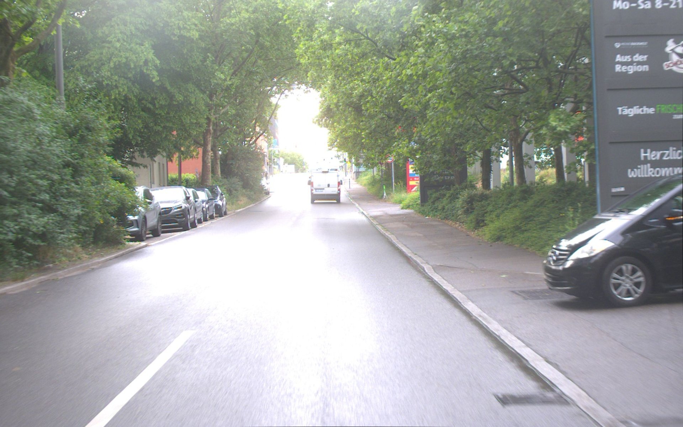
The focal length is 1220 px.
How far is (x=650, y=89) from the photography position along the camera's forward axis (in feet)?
69.3

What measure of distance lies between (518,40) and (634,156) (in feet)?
15.4

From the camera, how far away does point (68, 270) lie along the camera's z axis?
22108 millimetres

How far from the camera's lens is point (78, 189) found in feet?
74.4

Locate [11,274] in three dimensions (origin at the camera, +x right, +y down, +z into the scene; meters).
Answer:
(-5.22, 1.02, 19.40)

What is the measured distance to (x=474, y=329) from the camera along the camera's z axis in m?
13.3

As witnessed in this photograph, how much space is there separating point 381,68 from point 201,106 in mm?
23282

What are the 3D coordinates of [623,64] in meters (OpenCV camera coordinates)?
(4.92, -2.48, 21.10)

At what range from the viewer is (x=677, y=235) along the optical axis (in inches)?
552

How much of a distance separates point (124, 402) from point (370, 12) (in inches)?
903

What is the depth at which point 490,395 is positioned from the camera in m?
9.17

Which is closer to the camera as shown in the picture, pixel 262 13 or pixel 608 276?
pixel 608 276

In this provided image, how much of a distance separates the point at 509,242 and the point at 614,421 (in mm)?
20127

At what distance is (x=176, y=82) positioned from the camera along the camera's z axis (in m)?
60.1

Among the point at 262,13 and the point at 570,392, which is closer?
the point at 570,392

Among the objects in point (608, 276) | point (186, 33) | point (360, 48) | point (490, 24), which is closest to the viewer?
point (608, 276)

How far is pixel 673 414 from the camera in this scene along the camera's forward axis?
27.0 ft

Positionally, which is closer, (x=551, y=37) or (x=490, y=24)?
(x=490, y=24)

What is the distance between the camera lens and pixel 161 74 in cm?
5639

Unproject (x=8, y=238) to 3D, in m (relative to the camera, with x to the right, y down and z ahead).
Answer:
(-4.99, 0.44, 18.42)

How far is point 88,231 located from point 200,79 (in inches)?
1506

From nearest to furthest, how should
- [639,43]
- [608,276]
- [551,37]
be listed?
1. [608,276]
2. [639,43]
3. [551,37]

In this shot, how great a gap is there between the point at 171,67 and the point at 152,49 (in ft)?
18.1
